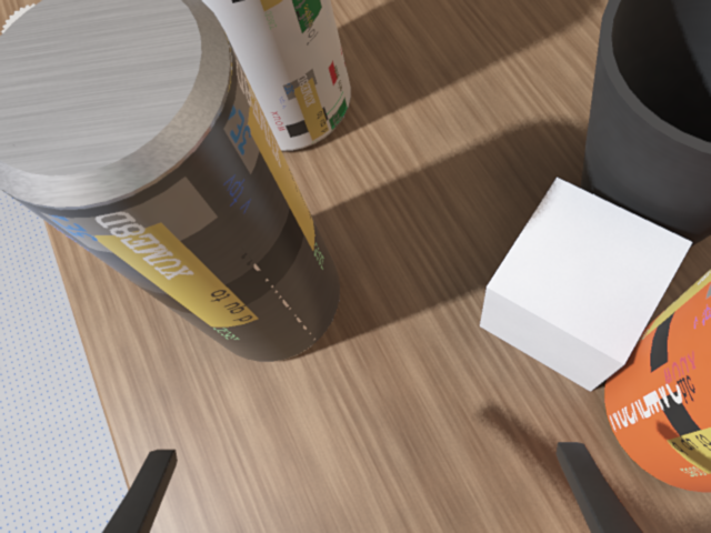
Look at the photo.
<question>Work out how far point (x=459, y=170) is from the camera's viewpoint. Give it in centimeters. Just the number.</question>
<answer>24.5</answer>
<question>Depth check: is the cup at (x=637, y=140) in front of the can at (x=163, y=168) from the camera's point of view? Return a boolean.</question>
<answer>False</answer>
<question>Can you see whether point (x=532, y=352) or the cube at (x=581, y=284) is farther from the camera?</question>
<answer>point (x=532, y=352)</answer>
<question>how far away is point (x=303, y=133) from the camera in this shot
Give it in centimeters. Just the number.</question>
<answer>24.6</answer>
